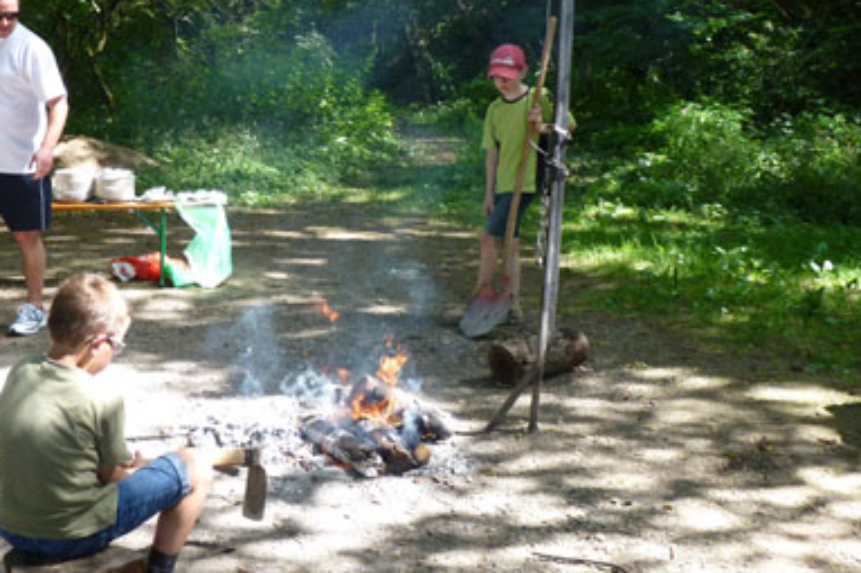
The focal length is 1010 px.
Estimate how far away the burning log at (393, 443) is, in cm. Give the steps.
Edge pixels: (360, 451), (430, 451)
Actual size ≈ 32.6 cm
Size in pixels = 430 − 360 = 70 px
Distance from the camera = focal length × actual size / size in pixels = 1010 × 32.6 / 70 = 470.4 cm
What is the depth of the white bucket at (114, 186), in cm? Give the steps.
Edge pixels: (93, 184), (136, 184)
Actual size ≈ 35.2 cm
Size in pixels = 136 − 93 = 43 px
Distance from the camera = focal length × actual size / size in pixels = 1010 × 35.2 / 43 = 826.8 cm
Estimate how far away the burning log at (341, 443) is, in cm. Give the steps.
Edge pixels: (300, 422), (382, 472)
Actual size ≈ 44.7 cm
Size in pixels = √((382 − 300)² + (472 − 422)²) = 96 px
Distance from the camera = focal length × actual size / size in pixels = 1010 × 44.7 / 96 = 470.3 cm
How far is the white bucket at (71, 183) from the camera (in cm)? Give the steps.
Edge pixels: (51, 182), (93, 182)
Actual size ≈ 35.0 cm
Size in pixels = 93 − 51 = 42 px
Distance from the camera = focal length × actual size / size in pixels = 1010 × 35.0 / 42 = 841.7 cm
